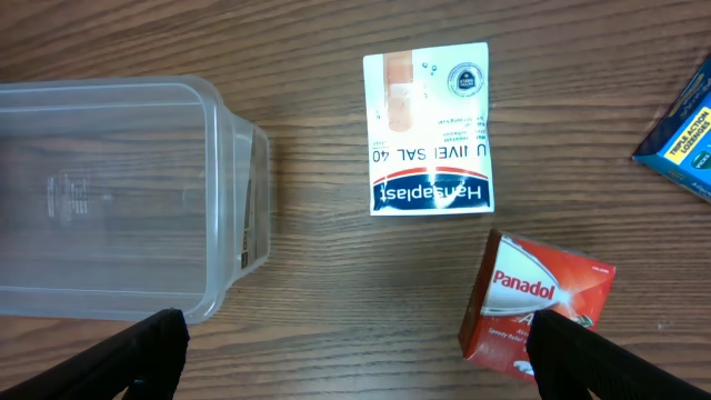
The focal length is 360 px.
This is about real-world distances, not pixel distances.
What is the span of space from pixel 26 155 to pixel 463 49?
0.385 metres

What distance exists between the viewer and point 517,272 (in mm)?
229

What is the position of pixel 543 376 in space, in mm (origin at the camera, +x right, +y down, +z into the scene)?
(47, 44, 88)

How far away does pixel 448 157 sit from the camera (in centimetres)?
22.7

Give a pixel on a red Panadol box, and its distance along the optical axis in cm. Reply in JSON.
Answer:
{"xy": [538, 295], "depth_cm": 22.7}

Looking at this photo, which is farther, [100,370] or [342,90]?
[342,90]

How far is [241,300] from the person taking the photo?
0.294 metres

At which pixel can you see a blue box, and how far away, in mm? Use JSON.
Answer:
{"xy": [683, 127], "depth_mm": 210}

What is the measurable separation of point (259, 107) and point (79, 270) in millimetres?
221

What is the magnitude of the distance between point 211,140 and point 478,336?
20.3cm

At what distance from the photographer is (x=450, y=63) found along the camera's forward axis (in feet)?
0.741

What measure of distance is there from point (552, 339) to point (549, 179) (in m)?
0.197

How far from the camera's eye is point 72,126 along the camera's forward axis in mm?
317

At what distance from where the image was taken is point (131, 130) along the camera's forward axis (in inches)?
12.11

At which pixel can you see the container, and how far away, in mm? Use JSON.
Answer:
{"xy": [111, 200], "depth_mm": 312}

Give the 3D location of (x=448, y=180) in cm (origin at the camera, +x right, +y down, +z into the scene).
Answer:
(6.1, -1.1, 22.8)

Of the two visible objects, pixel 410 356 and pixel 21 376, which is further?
pixel 21 376

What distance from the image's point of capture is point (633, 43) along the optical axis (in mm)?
241

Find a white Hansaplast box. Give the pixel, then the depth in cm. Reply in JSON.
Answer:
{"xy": [428, 127], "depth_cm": 22.9}

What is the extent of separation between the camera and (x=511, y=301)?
23.0 centimetres

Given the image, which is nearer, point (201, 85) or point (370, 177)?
point (201, 85)
